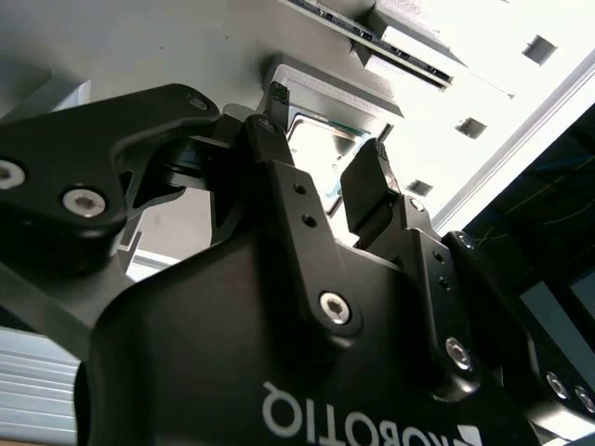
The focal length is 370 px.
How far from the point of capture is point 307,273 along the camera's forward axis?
0.240 ft

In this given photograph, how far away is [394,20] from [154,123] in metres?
0.094

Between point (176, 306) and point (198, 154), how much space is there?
0.058 metres

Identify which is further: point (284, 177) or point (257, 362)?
point (284, 177)

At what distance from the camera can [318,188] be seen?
174 mm

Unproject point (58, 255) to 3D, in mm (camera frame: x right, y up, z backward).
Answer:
(-42, -6, -64)

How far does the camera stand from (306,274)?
0.239ft

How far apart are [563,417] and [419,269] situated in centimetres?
4.7

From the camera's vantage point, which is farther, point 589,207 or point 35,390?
point 589,207

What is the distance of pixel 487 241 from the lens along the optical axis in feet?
4.526

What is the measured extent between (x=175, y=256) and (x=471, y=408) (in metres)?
0.180

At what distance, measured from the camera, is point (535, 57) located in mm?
155

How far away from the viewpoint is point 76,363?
1.045ft

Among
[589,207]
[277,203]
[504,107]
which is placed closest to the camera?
[277,203]

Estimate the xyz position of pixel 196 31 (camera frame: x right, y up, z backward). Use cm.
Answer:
(-3.7, 7.2, -13.8)

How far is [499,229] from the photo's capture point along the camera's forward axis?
133.9 cm

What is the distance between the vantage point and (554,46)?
0.152m

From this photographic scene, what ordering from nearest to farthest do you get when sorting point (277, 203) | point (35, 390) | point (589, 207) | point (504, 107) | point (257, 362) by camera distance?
point (257, 362) → point (277, 203) → point (504, 107) → point (35, 390) → point (589, 207)

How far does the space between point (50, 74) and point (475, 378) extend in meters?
0.179

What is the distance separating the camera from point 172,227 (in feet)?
0.669

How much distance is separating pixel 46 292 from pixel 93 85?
118 mm

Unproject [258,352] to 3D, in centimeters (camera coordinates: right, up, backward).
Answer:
(-0.6, -2.3, -6.5)

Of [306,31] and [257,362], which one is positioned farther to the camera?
[306,31]
